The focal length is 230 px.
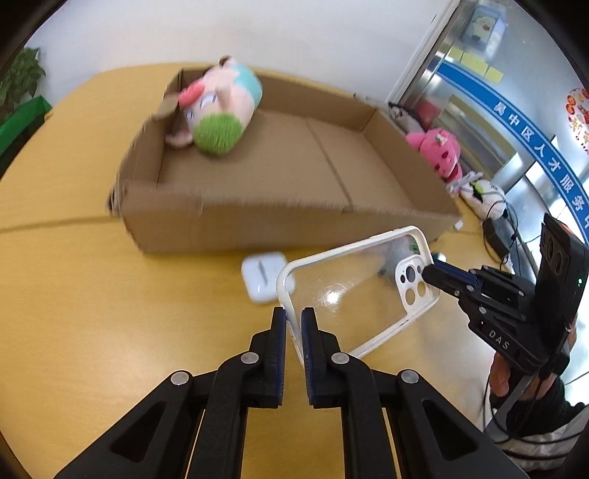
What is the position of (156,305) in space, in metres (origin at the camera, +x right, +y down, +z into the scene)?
(-0.114, 0.046, 0.161)

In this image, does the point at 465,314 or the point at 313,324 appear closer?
the point at 313,324

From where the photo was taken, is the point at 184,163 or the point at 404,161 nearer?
the point at 184,163

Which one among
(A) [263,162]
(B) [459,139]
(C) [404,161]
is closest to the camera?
(A) [263,162]

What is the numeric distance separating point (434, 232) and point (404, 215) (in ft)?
0.41

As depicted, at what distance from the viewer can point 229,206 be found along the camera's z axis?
0.14 meters

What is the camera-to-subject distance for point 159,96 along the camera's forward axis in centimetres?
35.7

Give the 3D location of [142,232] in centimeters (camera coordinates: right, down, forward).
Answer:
(-11.1, -1.3, 14.1)

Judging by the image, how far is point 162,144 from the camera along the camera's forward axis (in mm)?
232

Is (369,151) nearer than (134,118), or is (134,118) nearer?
(134,118)

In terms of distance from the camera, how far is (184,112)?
231 millimetres

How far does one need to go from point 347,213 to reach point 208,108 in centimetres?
20.2

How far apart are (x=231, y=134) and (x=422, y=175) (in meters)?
0.35

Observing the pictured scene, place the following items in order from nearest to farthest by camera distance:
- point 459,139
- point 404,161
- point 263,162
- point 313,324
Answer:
point 313,324 → point 263,162 → point 404,161 → point 459,139

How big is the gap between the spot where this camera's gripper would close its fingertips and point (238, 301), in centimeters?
7.4

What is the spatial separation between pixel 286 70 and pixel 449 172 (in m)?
0.74

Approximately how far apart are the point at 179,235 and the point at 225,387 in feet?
0.42

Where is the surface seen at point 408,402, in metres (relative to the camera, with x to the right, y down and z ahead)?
(0.036, 0.047, 0.051)

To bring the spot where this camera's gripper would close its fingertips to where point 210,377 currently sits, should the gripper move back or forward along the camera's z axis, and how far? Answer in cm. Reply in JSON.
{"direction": "back", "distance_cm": 6.1}

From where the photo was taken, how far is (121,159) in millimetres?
231

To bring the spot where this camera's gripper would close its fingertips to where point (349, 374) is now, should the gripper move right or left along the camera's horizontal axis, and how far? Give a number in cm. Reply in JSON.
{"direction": "right", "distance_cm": 2.0}

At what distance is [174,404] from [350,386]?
0.184 feet

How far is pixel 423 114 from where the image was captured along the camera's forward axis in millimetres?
845

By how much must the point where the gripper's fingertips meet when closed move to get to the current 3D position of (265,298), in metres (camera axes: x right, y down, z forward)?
(-0.021, 0.005, 0.051)

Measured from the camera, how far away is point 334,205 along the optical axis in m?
0.16

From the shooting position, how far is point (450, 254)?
363 millimetres

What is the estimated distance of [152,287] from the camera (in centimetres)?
16.8
